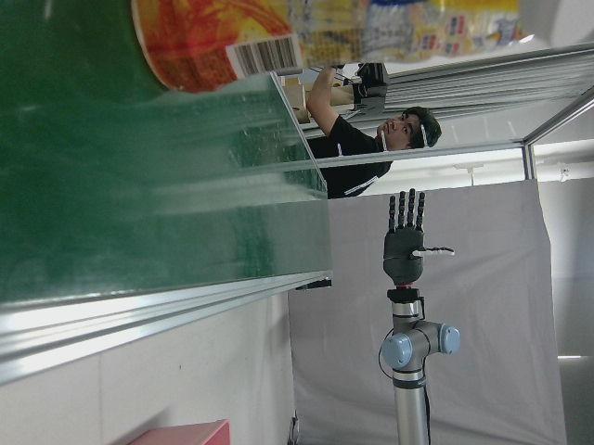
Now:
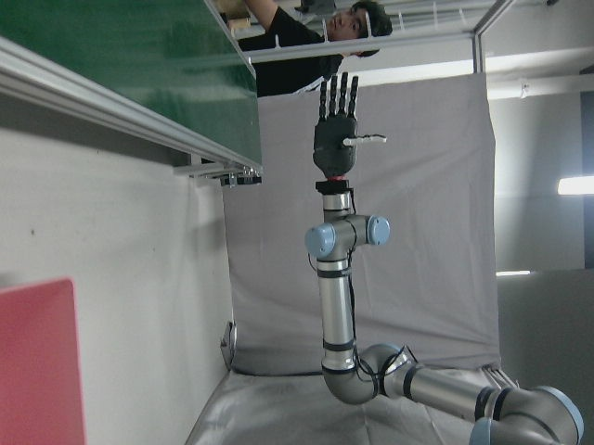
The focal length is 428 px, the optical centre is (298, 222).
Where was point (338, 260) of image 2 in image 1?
[414, 370]
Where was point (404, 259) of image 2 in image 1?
[465, 357]
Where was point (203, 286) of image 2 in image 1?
[276, 384]
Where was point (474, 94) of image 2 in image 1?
[527, 198]
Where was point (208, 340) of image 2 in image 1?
[278, 439]
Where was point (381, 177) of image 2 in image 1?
[440, 276]
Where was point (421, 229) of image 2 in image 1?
[481, 328]
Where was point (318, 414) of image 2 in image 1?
out of view
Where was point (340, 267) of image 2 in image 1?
[415, 377]
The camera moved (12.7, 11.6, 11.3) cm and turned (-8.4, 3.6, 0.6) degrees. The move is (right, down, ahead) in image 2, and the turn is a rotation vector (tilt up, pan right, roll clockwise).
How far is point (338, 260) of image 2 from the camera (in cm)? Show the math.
Match in image 1: (414, 370)
Lens distortion: small
Corrected for the turn = (414, 370) rotated by (8.4, -3.6, -0.6) degrees = (383, 300)
Parallax in x = 383 - 338 = 45 px
Pixels from centre = 383 - 298 = 85 px
Depth = (focal length * move right - pixels from centre * move ahead) / parallax = (428 * 12.7 - 85 * 11.3) / 45 = (5435.6 - 960.5) / 45 = 4475.1 / 45 = 99.4 cm
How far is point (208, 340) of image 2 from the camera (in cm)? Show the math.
Match in image 1: (278, 439)
Lens distortion: small
Corrected for the turn = (278, 439) rotated by (8.4, -3.6, -0.6) degrees = (255, 366)
Parallax in x = 255 - 208 = 47 px
Pixels from centre = 255 - 298 = -43 px
Depth = (focal length * move right - pixels from centre * move ahead) / parallax = (428 * 12.7 - (-43) * 11.3) / 47 = (5435.6 - (-485.9)) / 47 = 5921.5 / 47 = 126.0 cm
